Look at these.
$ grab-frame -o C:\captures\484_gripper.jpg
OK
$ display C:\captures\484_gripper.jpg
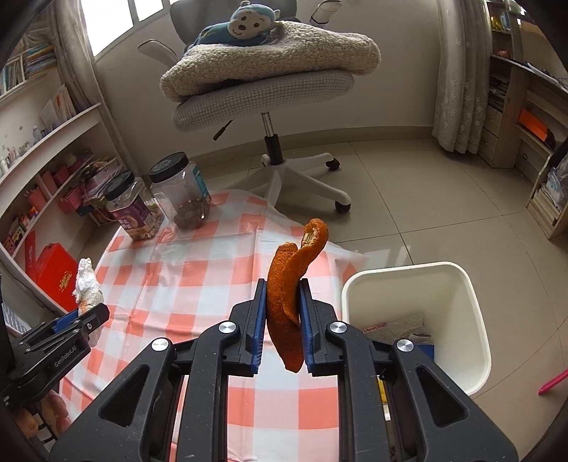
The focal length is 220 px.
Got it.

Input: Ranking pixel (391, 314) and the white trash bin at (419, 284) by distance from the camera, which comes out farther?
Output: pixel (391, 314)
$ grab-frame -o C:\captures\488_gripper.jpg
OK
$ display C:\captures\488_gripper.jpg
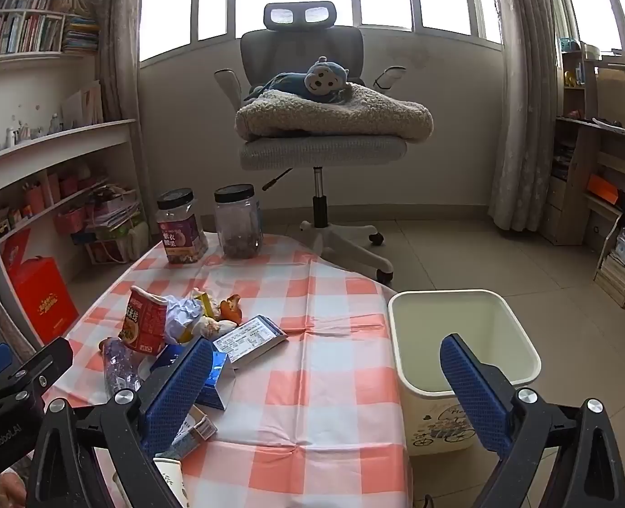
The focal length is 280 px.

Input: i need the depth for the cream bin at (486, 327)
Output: 45.2 centimeters
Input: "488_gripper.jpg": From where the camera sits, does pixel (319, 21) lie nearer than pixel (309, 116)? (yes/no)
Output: no
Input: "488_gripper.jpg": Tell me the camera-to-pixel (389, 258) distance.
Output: 114.3 centimeters
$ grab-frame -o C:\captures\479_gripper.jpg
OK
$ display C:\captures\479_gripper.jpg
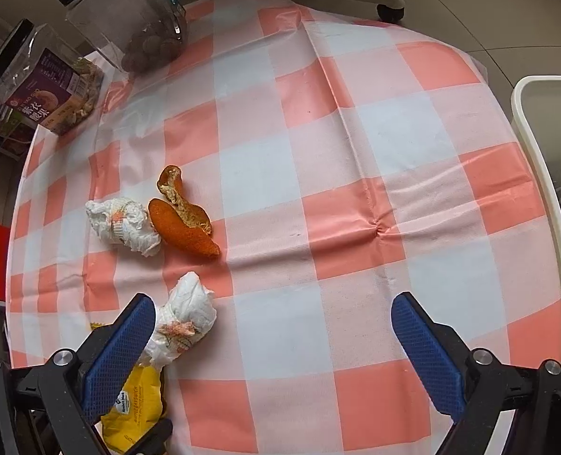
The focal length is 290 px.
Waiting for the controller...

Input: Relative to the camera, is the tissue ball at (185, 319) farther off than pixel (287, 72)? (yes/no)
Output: no
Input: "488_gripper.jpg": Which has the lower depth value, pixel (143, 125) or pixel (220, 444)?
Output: pixel (220, 444)
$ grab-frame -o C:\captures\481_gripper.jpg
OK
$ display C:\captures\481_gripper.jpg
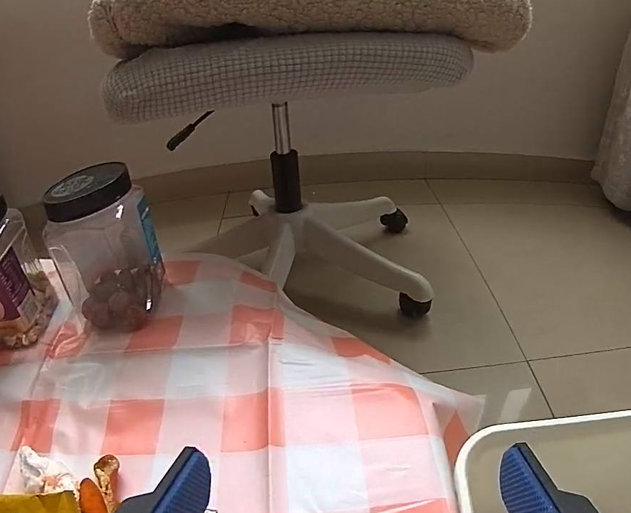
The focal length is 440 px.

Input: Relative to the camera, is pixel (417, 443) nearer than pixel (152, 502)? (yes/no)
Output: no
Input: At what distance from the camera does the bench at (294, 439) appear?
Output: 32.0 centimeters
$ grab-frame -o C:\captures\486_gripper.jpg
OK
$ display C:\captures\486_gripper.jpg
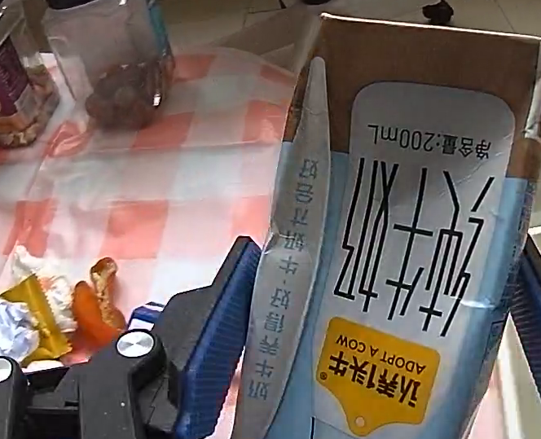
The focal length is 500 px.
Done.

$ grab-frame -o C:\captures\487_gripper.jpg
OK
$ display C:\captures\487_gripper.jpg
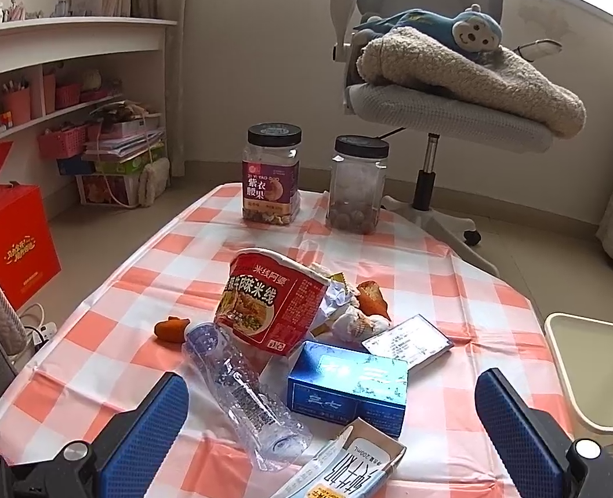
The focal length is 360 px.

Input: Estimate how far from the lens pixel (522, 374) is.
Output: 34.9 centimeters
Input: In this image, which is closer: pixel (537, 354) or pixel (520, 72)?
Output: pixel (537, 354)
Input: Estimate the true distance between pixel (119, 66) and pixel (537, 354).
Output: 176.8 centimeters
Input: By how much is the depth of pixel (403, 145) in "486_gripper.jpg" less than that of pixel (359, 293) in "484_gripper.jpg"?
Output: 24.2 centimeters
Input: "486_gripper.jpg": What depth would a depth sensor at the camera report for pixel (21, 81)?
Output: 47.5 centimeters
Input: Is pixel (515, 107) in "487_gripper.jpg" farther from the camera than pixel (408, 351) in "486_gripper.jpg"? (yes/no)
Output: yes
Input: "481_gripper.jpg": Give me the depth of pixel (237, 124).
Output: 124.2 centimeters
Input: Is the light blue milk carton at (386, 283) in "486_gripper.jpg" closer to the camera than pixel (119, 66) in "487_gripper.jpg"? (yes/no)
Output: yes
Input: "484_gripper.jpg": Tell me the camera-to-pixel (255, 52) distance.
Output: 35.3 centimeters
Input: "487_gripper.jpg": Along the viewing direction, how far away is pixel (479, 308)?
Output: 45.8 centimeters
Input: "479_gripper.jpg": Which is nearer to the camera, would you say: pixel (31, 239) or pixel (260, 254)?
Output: pixel (260, 254)
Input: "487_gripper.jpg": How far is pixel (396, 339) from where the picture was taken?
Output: 37.5 centimeters
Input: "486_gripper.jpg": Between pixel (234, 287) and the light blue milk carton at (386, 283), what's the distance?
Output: 3.2 centimeters
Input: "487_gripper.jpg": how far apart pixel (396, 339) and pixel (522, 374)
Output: 16.6 centimeters
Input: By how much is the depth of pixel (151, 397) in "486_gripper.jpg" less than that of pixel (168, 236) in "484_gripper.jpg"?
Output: 39.4 centimeters
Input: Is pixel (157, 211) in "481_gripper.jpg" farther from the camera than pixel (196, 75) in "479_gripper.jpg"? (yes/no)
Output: yes
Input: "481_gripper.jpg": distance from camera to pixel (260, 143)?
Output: 128.0 centimeters
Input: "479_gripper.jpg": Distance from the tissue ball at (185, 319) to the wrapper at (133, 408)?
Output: 9.5 centimeters
